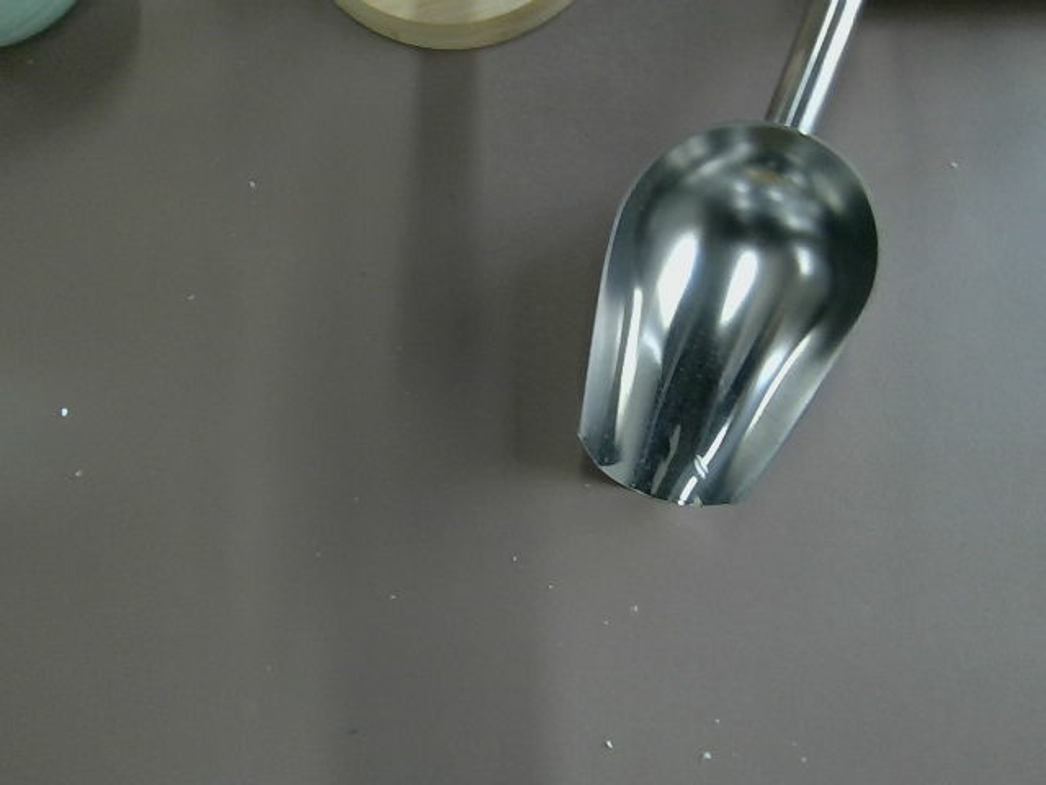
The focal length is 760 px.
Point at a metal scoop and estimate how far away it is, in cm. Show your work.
Pixel: (739, 270)
Endpoints: (635, 186), (862, 306)
Size in the image = sqrt((862 - 635)^2 + (306 - 186)^2) = 257 px
Actual size: about 9.5 cm
Depth = focal length * actual size / size in the image = 760 * 9.5 / 257 = 28.1 cm
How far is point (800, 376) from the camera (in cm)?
29.0
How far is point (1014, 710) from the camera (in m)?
0.299
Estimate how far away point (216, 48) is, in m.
0.344
